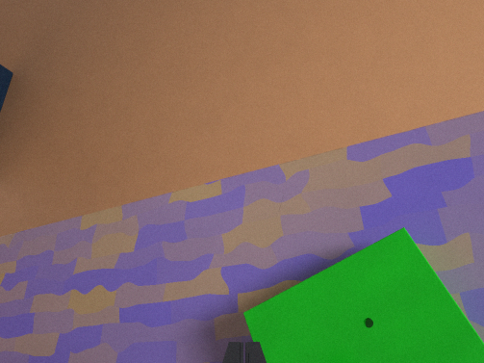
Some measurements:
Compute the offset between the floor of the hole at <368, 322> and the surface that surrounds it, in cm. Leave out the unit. 0.4
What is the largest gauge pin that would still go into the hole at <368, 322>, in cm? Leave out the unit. 0.5
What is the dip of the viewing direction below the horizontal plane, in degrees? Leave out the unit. 53
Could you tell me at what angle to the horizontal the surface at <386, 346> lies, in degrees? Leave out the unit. 0
